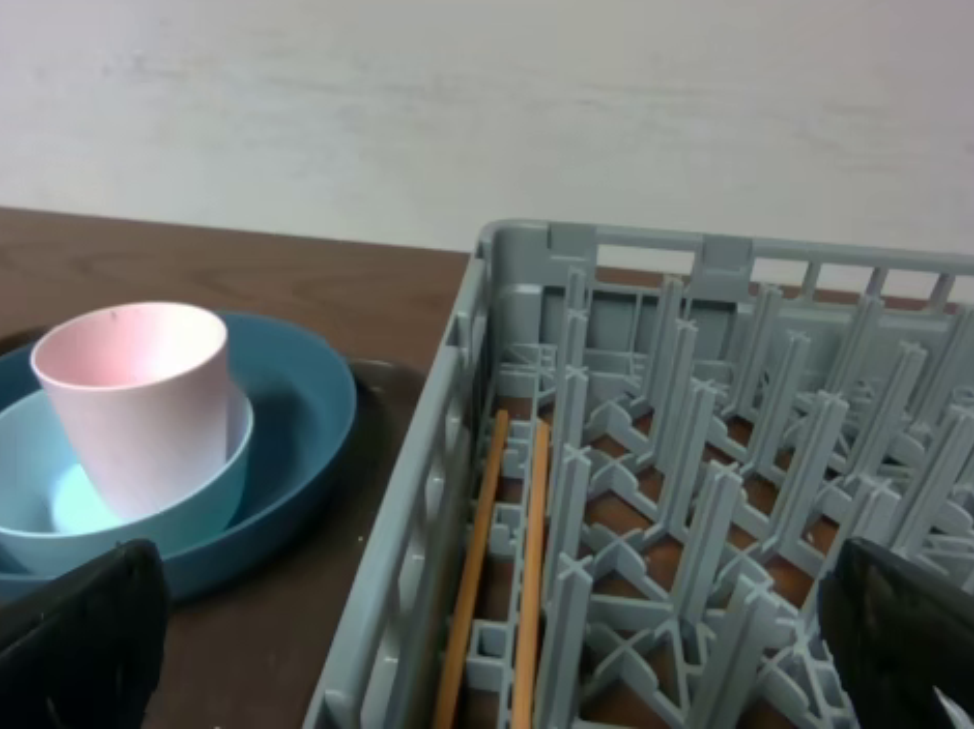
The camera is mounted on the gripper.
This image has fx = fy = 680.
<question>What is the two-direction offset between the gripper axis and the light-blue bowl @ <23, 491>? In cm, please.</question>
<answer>Go 21.2 cm left and 11.3 cm down.</answer>
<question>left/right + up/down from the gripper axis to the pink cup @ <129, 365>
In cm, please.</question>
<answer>It's 16.8 cm left and 6.4 cm down.</answer>
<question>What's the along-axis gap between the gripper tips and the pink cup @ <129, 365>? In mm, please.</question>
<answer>Estimated 211 mm.</answer>
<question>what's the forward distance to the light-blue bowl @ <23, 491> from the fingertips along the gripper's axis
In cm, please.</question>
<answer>Something like 17.7 cm.</answer>
